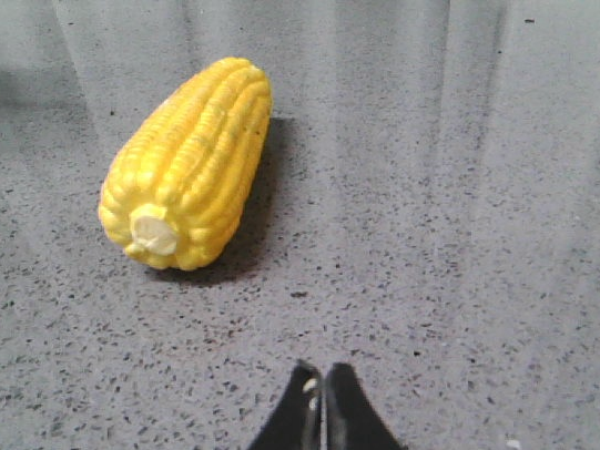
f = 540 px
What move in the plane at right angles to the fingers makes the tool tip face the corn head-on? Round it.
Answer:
5 cm to the left / 3 cm up.
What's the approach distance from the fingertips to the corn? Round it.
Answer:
8 cm.
